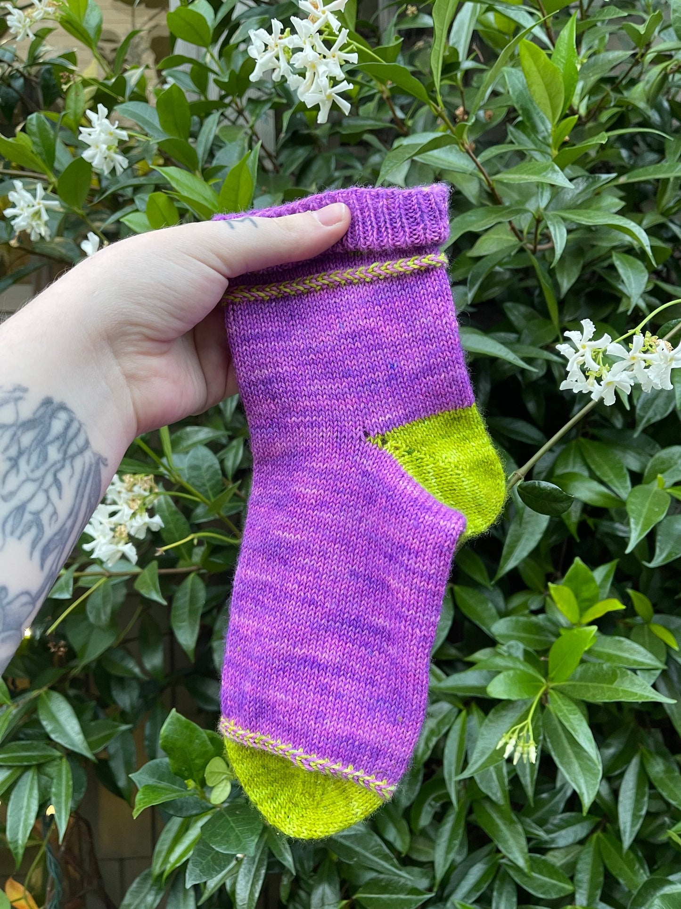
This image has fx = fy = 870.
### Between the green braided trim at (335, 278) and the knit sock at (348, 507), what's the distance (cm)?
I'd say 9.3 cm.

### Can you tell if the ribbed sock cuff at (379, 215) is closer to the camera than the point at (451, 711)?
yes

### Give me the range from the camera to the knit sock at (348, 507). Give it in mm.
Maybe 358 mm.

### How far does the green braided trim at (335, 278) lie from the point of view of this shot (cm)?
About 35.2 cm.

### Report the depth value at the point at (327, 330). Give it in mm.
It's about 353 mm away.

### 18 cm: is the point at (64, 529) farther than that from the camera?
yes

